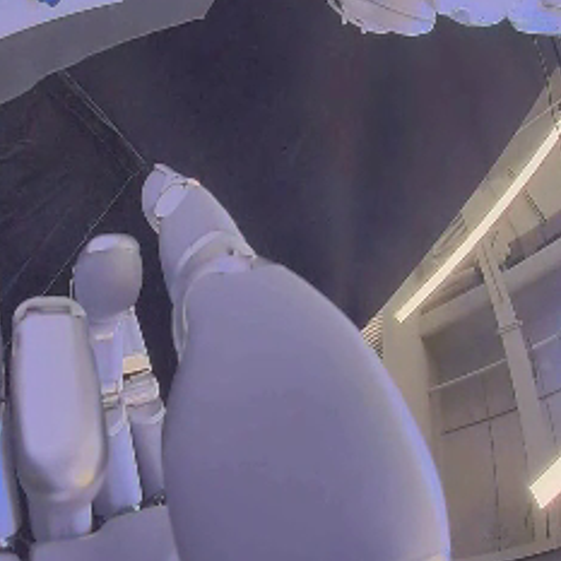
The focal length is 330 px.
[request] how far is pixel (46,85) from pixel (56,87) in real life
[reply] Close to 3.0 centimeters.
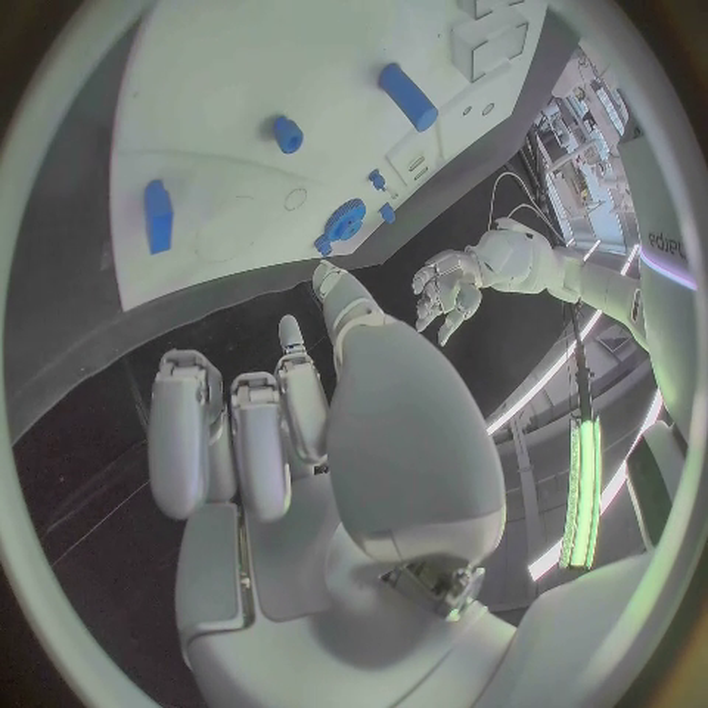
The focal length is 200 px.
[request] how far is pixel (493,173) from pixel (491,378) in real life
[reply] Close to 93.3 centimeters.
